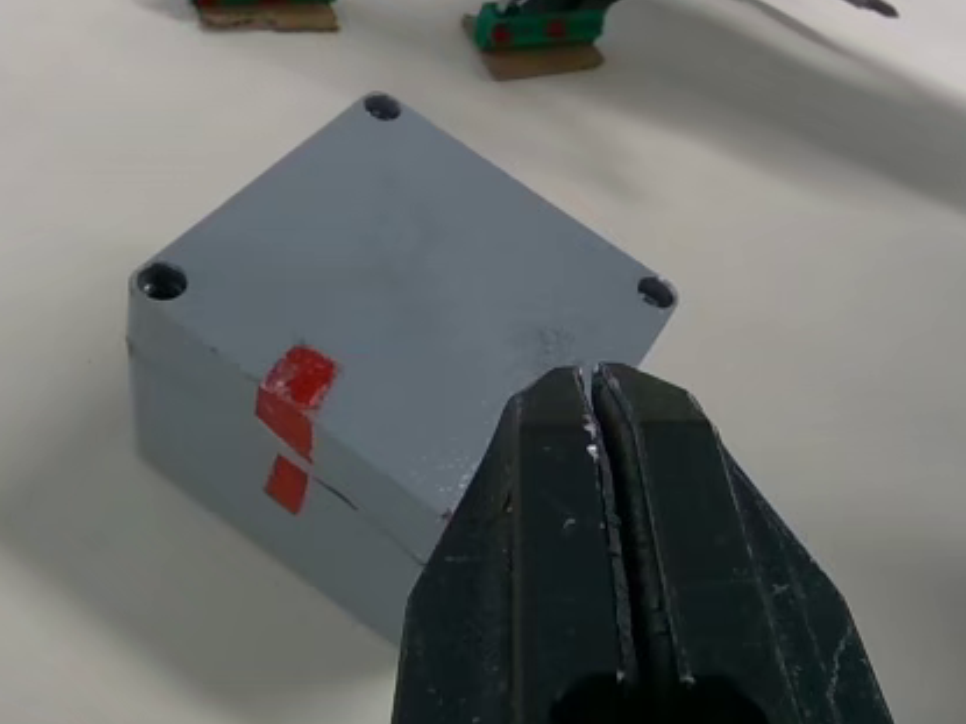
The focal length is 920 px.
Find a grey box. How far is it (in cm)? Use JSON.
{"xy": [338, 336], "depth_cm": 15.2}
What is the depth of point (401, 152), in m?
0.183
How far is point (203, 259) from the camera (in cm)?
15.2
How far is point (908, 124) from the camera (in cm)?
36.2
